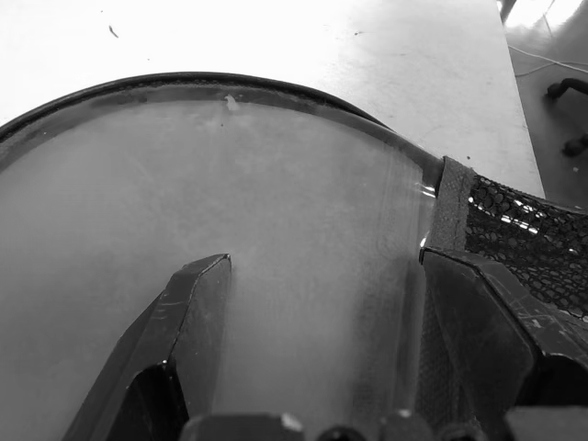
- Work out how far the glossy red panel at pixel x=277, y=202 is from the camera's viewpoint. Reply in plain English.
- Somewhere near 122 millimetres.
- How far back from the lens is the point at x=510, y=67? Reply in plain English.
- About 194 millimetres.
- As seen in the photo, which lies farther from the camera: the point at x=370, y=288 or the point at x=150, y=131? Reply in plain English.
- I'd go with the point at x=150, y=131.
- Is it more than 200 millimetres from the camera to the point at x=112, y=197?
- no
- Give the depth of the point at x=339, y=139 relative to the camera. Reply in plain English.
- It's 136 millimetres away.
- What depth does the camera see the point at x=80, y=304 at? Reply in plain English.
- Depth: 100 millimetres.
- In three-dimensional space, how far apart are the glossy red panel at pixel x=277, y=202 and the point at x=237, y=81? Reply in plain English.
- It's about 60 millimetres.
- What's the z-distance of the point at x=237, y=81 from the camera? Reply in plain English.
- It's 148 millimetres away.
